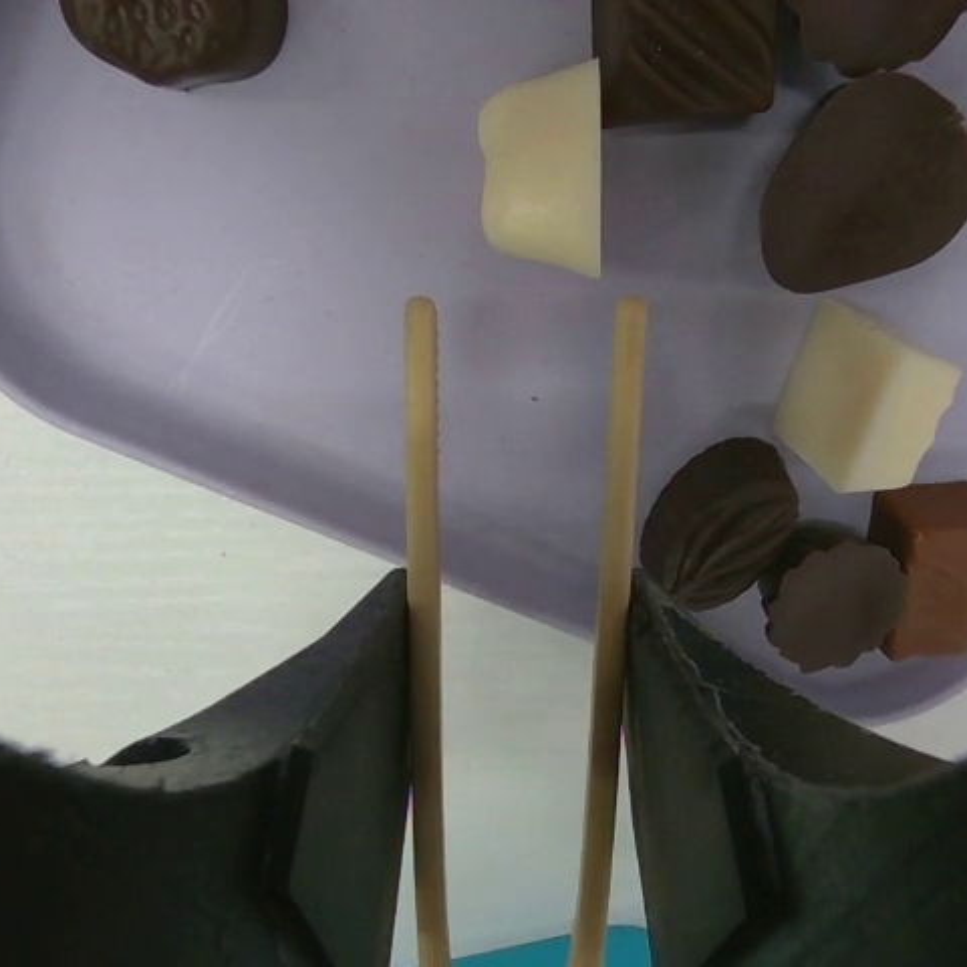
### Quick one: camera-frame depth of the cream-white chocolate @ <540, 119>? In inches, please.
The camera is 4.7 inches from the cream-white chocolate @ <540, 119>.

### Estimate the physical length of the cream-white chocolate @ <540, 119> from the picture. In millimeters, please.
Maybe 25 millimeters.

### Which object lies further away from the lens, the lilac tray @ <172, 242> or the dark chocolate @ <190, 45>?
It would be the lilac tray.

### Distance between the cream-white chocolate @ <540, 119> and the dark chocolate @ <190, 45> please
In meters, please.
approx 0.048 meters

